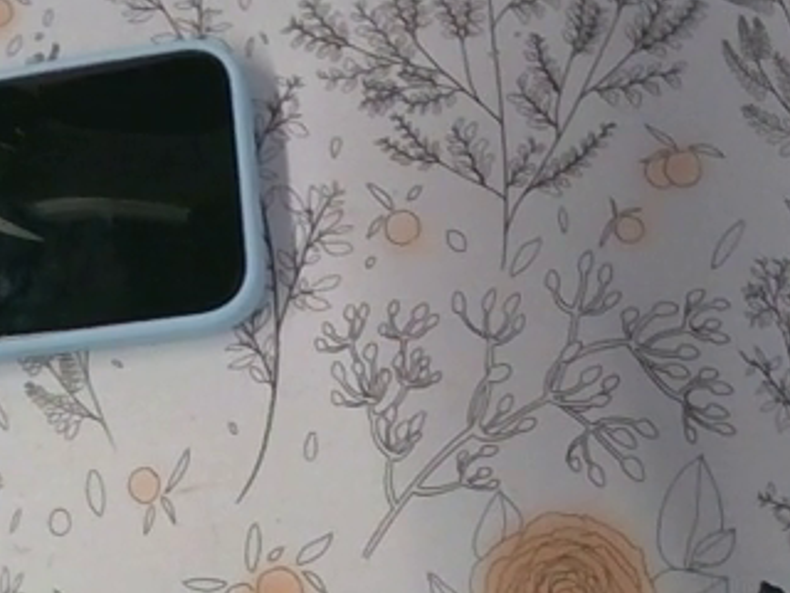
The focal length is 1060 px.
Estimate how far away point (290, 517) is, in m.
0.252
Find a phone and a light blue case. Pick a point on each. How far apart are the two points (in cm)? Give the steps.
Phone: at (80, 161), depth ~ 26.9 cm
Light blue case: at (151, 329), depth ~ 26.0 cm
Gap across the image ~ 4.7 cm
Depth gap = 26.9 - 26.0 = 0.9 cm
Straight-line distance = sqrt(gap across the image**2 + depth gap**2) = sqrt(4.7**2 + 0.9**2) = 4.8 cm
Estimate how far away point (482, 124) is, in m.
0.269
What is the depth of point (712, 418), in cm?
24.4
